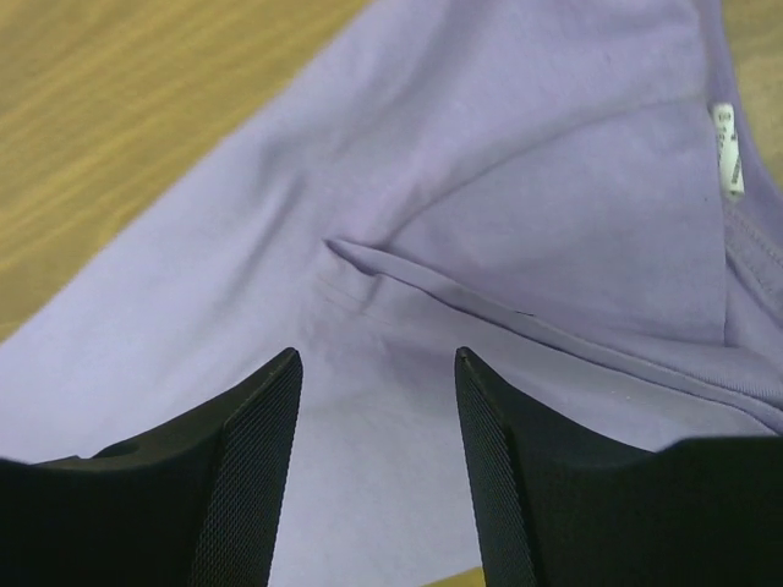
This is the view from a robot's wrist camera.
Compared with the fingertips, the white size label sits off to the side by 4 inches right.
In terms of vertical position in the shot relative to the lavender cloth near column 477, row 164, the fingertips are further down.
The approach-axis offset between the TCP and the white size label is 2 inches.
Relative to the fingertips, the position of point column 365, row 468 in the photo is lower.
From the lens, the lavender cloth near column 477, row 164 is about 7 inches away.
